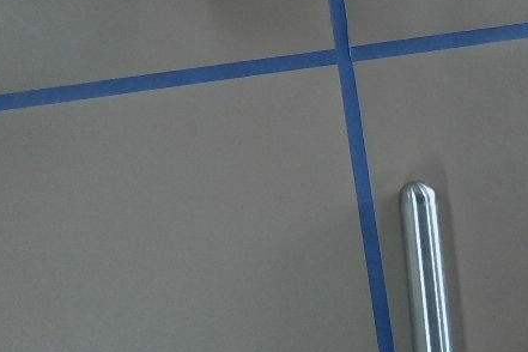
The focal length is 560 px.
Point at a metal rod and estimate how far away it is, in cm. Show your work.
Pixel: (429, 302)
Opposite edges: (410, 295), (445, 291)
Span in the image = √((445 - 410)² + (295 - 291)²) = 35 px
Real span ≈ 2.2 cm
Distance = focal length × real span / span in the image = 560 × 2.2 / 35 = 35.2 cm
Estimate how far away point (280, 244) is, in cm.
34.4
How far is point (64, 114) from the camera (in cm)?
33.7
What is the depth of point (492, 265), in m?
0.352
